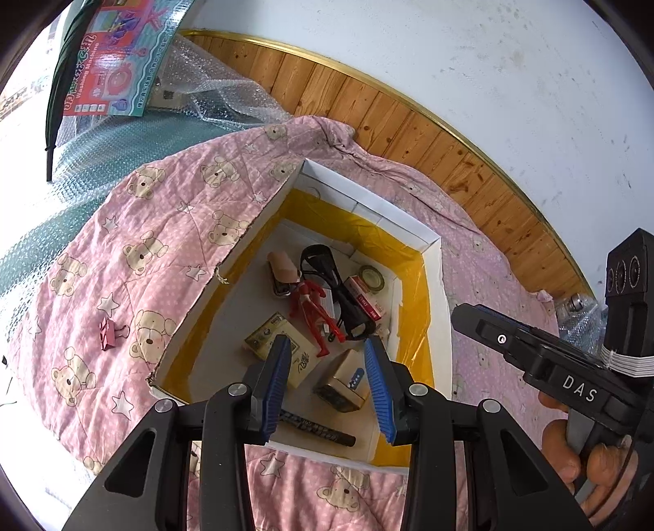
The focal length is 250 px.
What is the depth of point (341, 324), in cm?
31.8
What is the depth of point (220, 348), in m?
0.250
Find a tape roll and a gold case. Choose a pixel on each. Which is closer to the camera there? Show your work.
Tape roll: pixel (372, 277), depth: about 39.8 cm
Gold case: pixel (342, 384), depth: about 23.5 cm
Compare the depths: 23.5 < 39.8
Answer: gold case
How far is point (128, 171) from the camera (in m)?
0.331
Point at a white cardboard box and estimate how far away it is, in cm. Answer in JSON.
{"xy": [370, 209], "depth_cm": 33.5}
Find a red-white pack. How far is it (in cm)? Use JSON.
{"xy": [366, 297], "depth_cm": 33.9}
